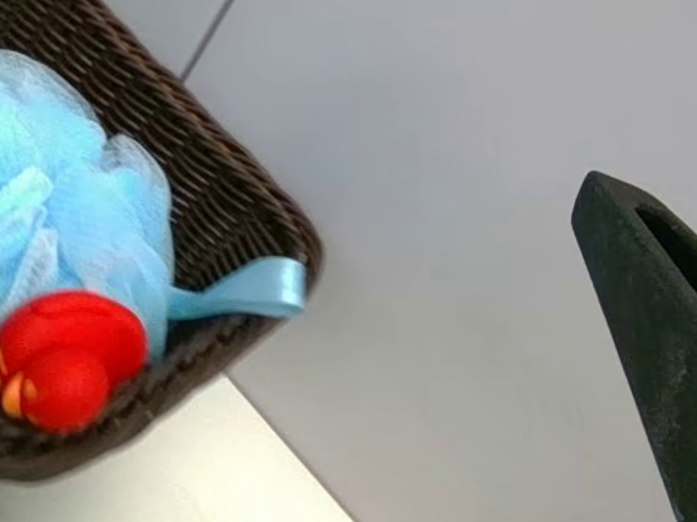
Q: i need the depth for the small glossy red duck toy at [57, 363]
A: 234 mm
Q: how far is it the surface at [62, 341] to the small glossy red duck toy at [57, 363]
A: 8 mm
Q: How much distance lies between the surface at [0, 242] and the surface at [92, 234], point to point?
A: 32 mm
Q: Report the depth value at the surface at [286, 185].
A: 376 mm
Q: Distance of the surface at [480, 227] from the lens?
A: 337 mm
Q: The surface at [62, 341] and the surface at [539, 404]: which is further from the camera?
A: the surface at [539, 404]
